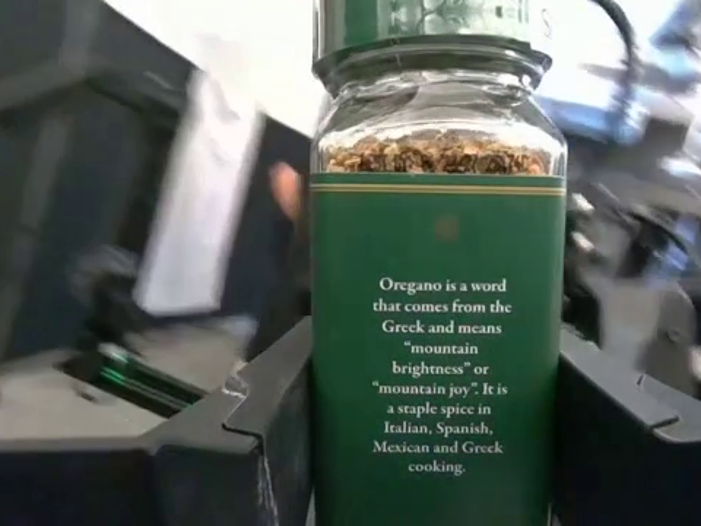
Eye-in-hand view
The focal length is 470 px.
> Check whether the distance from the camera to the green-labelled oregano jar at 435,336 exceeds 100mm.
No.
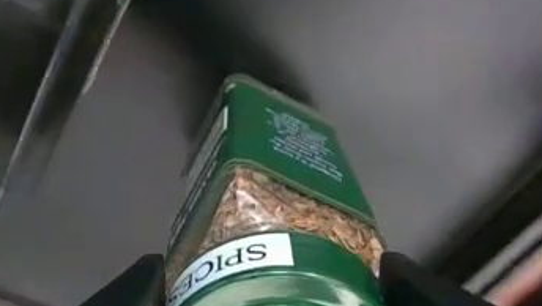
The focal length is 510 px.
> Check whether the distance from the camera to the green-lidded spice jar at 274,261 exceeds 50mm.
Yes.
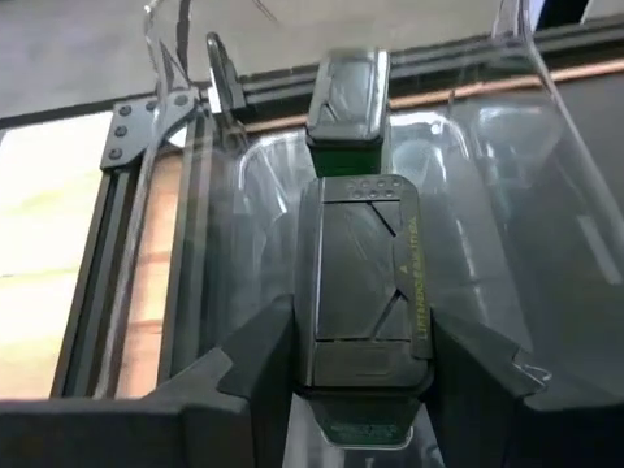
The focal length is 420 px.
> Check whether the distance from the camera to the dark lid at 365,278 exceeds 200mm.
No.
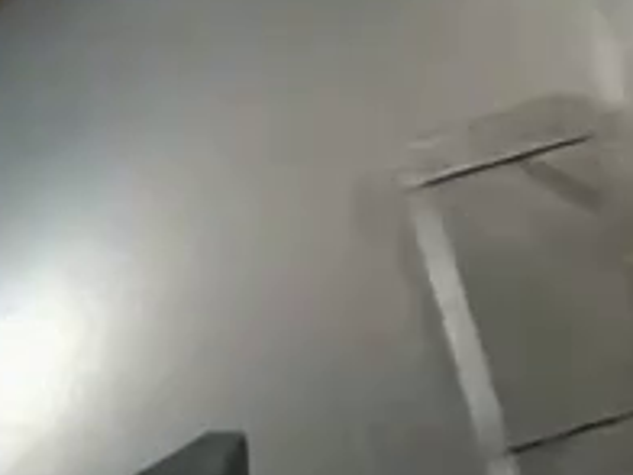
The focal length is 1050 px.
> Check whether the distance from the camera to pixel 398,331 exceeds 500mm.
No.
